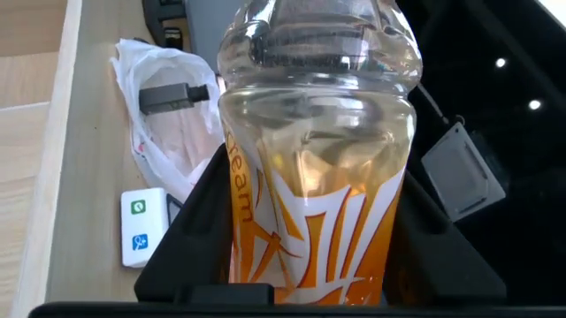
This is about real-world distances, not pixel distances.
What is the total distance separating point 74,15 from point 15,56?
0.90 metres

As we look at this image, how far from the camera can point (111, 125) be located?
0.44 meters

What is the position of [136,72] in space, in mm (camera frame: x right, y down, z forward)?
(-264, -159, 530)

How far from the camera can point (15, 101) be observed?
0.95m

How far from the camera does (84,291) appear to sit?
28.9cm

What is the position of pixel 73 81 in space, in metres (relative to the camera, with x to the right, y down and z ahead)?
(-0.255, -0.096, 0.355)

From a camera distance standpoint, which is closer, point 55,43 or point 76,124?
point 76,124

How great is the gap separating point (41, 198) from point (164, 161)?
0.26 meters

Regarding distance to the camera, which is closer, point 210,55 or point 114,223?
point 114,223

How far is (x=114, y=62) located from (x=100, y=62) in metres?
0.02

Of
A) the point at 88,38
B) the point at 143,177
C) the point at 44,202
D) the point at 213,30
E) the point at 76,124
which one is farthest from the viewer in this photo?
the point at 213,30

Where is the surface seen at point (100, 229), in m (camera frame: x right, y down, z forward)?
(-0.215, 0.084, 0.344)

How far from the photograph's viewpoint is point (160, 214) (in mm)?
403

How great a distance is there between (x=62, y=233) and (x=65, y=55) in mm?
238

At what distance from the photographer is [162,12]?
3.130 feet

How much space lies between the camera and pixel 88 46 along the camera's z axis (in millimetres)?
425

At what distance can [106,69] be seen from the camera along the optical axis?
47.0cm

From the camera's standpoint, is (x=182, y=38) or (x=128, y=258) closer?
(x=128, y=258)

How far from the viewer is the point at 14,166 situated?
293mm

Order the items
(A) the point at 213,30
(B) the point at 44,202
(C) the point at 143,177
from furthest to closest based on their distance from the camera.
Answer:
(A) the point at 213,30 > (C) the point at 143,177 > (B) the point at 44,202

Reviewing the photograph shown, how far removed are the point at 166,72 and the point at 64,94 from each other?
1.046 feet

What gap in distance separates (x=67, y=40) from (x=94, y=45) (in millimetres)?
61

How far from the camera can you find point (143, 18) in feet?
2.78
